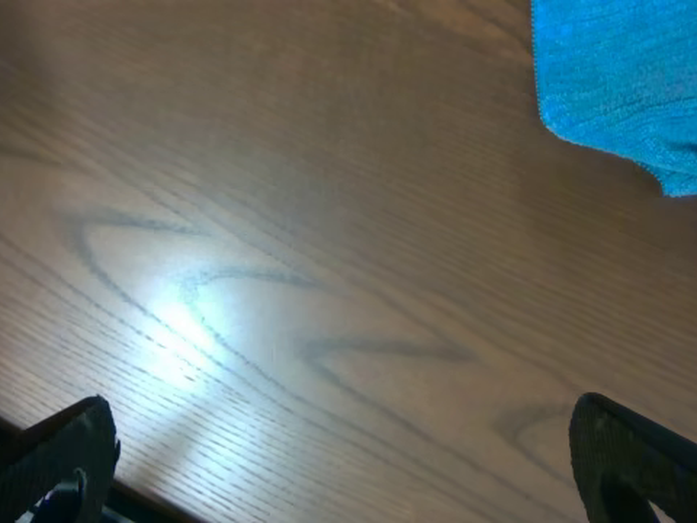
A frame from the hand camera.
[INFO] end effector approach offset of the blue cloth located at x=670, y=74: 20 centimetres
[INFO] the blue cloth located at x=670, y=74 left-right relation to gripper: right
